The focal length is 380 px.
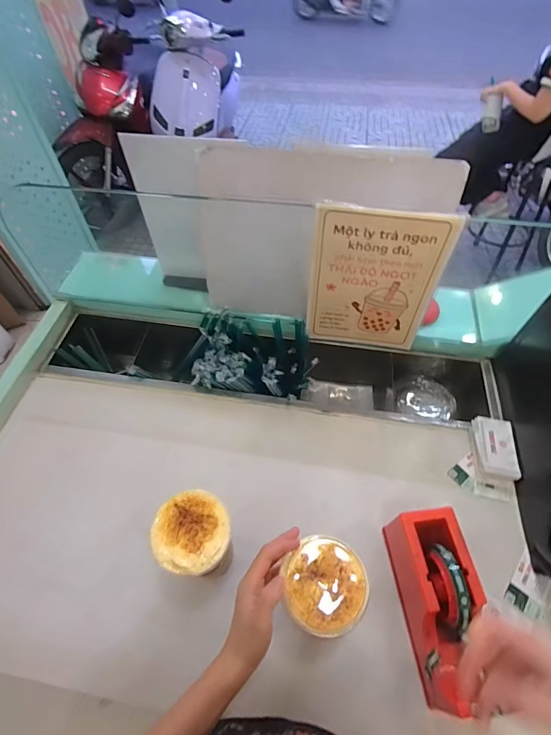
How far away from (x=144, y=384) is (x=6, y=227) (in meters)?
1.476

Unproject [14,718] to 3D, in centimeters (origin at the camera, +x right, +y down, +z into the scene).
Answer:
(-75.5, 101.5, 113.5)

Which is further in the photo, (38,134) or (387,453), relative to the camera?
(38,134)

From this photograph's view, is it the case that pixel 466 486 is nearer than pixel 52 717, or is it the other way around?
pixel 466 486

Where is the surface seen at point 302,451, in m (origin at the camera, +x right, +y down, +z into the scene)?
(0.045, 0.143, 0.656)

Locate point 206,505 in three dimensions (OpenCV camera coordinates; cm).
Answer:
(-8.2, 16.3, 45.7)

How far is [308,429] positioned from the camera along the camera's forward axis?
2.216ft

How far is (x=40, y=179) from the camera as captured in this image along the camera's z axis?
172.1 centimetres

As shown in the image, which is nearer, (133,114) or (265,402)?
(265,402)

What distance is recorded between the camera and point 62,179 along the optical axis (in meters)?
1.842

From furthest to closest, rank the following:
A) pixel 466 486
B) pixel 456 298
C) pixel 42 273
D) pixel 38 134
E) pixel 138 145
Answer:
pixel 42 273 → pixel 38 134 → pixel 138 145 → pixel 456 298 → pixel 466 486

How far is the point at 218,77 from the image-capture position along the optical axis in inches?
86.64

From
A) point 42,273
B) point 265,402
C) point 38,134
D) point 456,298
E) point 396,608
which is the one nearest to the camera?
point 396,608

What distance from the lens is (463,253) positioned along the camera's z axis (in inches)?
99.25

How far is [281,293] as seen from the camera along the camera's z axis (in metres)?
0.769

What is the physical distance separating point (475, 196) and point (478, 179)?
92mm

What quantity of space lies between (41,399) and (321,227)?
1.929 ft

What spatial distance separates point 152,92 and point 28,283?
1.291 m

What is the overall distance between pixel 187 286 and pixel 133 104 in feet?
6.477

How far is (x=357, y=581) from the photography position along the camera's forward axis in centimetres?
40.4

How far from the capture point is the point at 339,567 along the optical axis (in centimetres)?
41.2

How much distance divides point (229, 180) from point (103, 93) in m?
2.285

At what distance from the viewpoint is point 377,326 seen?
2.365 ft
